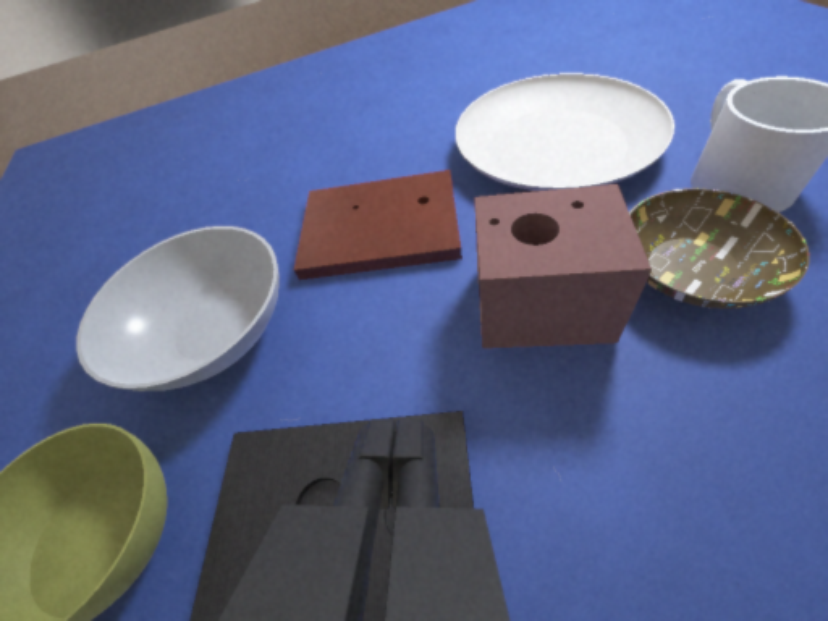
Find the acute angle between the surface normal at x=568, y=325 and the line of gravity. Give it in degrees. 90
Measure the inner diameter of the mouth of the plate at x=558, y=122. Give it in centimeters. 21.0
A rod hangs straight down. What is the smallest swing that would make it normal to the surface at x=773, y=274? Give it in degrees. 44
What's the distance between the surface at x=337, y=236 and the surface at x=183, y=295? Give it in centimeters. 15.3
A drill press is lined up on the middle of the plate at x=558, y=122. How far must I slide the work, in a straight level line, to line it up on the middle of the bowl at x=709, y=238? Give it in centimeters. 20.2
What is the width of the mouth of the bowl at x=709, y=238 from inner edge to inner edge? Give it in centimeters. 11.4
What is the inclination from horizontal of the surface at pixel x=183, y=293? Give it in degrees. 36
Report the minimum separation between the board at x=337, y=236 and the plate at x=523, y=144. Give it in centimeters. 1.9
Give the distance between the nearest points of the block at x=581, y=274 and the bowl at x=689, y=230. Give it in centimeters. 1.3
